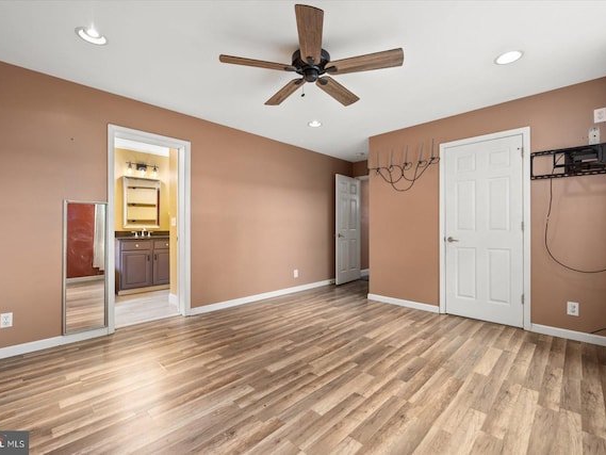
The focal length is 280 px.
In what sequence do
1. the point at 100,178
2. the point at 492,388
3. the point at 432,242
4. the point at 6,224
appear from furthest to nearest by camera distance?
the point at 432,242, the point at 100,178, the point at 6,224, the point at 492,388

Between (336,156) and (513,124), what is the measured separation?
3.13 m

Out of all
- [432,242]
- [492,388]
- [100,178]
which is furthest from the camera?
[432,242]

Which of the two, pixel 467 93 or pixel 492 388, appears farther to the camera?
pixel 467 93

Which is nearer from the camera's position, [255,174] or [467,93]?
[467,93]

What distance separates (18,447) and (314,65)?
2955mm

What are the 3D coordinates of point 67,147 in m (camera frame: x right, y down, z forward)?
(-2.36, -0.80, 2.79)

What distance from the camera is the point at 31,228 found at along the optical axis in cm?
259

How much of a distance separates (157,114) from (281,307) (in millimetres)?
3000

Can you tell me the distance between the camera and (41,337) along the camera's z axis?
263 centimetres

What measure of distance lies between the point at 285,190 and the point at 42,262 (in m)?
3.35

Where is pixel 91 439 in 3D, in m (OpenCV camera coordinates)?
(-1.16, 1.16, 1.52)

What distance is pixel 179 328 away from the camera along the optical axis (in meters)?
3.23

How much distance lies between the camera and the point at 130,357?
2505 mm

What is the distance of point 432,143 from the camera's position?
12.9ft

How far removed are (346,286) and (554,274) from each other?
3196mm

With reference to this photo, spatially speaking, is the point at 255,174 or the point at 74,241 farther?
the point at 255,174

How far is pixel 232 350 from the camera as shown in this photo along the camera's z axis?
2671mm

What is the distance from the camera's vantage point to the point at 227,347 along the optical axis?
107 inches

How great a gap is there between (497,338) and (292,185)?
11.8 feet

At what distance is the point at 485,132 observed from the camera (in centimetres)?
351

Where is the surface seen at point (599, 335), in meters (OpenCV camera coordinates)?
(2.86, 1.04, 2.82)

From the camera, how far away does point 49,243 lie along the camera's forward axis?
268cm
